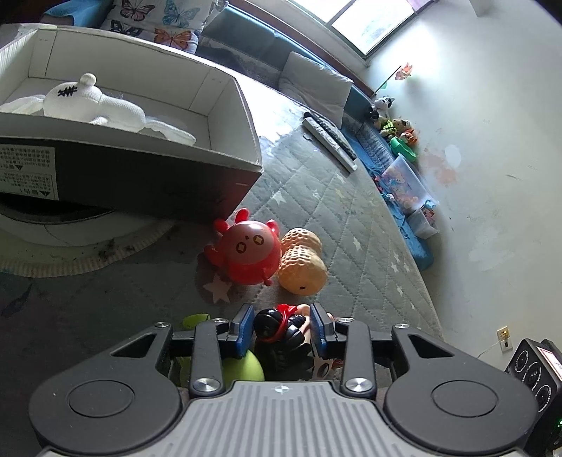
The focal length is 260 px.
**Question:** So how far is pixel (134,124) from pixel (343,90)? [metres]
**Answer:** Just about 2.06 m.

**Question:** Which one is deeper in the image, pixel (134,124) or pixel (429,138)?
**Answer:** Looks like pixel (429,138).

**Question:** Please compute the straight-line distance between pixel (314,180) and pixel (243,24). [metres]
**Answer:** About 1.67 m, straight-line.

